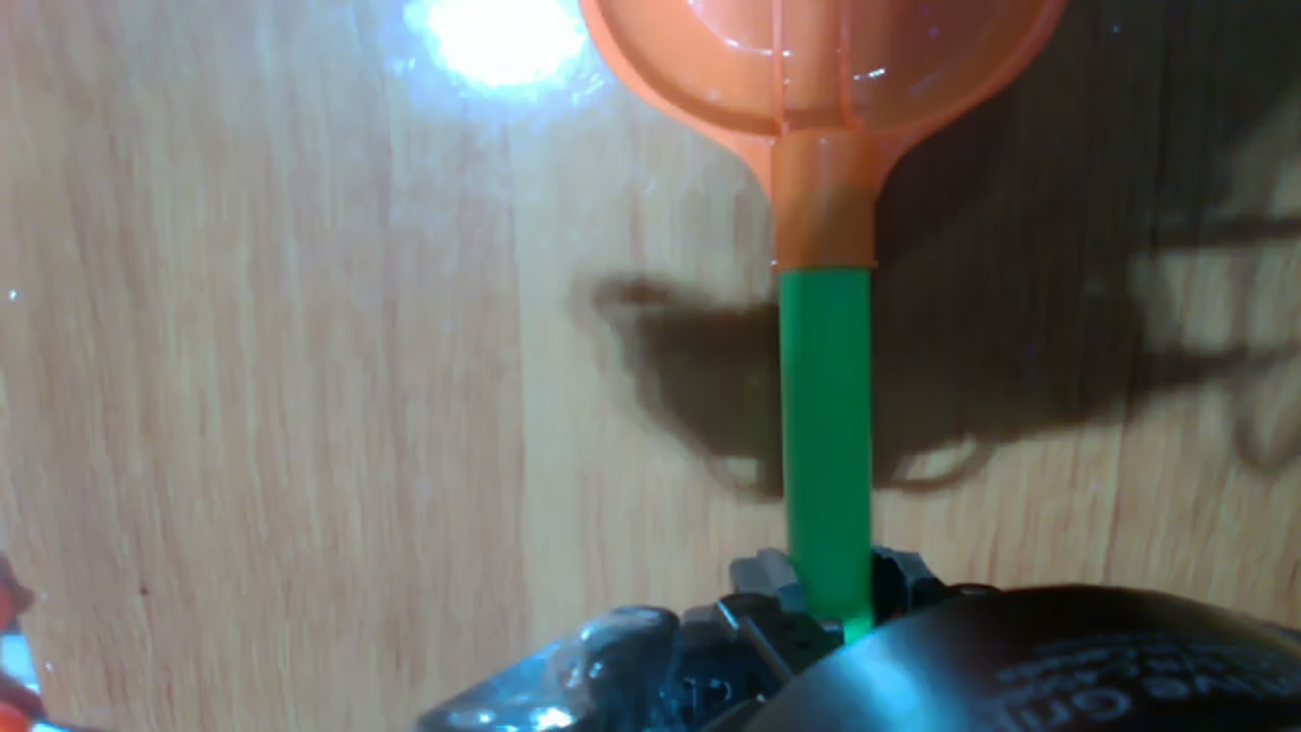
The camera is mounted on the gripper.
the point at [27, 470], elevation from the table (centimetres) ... 0.0
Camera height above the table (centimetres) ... 24.1
